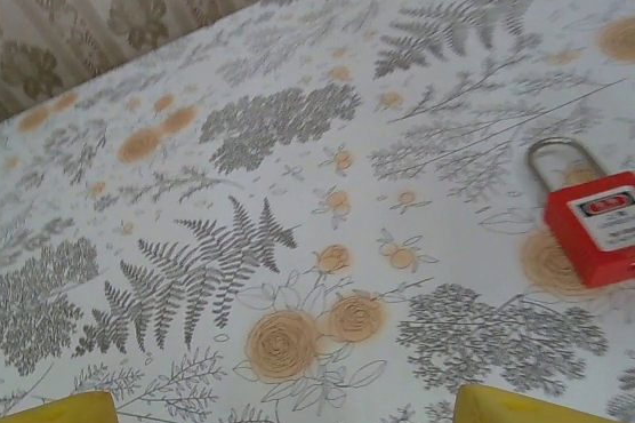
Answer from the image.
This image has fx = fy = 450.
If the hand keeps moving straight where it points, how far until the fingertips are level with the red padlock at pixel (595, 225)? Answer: 11.4 cm.
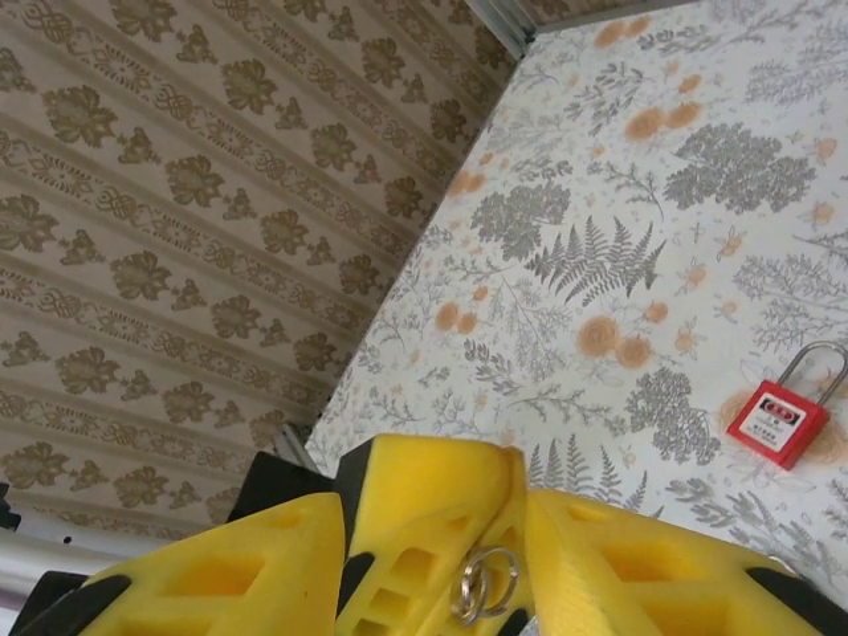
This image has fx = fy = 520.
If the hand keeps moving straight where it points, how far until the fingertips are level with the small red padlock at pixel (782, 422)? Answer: 19.7 cm.
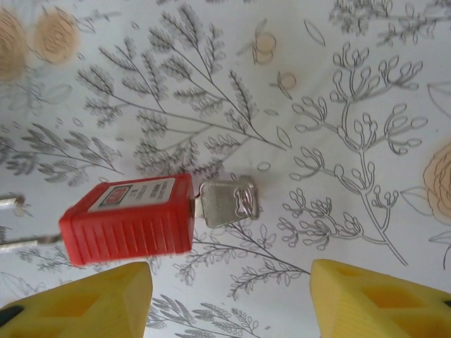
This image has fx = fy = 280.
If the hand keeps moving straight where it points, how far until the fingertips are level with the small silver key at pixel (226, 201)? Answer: 5.4 cm.
